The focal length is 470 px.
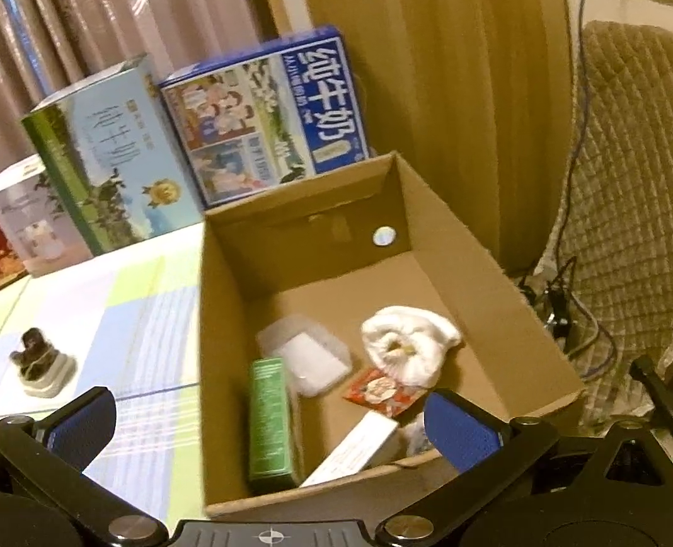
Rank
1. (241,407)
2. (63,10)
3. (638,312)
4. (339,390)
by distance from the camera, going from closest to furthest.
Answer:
(241,407) < (339,390) < (638,312) < (63,10)

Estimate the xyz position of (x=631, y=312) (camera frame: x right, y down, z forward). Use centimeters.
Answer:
(51.4, 6.5, 70.0)

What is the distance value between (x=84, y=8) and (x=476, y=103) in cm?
124.0

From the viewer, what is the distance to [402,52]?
73.1 cm

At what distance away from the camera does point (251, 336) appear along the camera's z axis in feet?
1.602

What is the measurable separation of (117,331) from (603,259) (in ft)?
2.635

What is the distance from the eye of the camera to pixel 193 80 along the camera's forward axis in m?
0.619

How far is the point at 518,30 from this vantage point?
2.428ft

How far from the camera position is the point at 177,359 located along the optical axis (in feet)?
1.617

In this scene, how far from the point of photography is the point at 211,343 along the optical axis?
1.127 feet

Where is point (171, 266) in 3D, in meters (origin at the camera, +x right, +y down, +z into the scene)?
(-0.233, -0.011, 0.643)

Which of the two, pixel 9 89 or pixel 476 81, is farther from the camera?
pixel 9 89

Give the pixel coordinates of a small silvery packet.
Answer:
(414, 438)

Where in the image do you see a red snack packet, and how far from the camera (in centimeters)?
(382, 392), 38.6 centimeters

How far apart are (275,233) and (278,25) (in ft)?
2.643

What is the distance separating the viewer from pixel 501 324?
1.080ft

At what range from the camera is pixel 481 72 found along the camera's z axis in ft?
2.549

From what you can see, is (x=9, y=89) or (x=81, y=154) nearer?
(x=81, y=154)

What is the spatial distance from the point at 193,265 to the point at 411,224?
0.307m
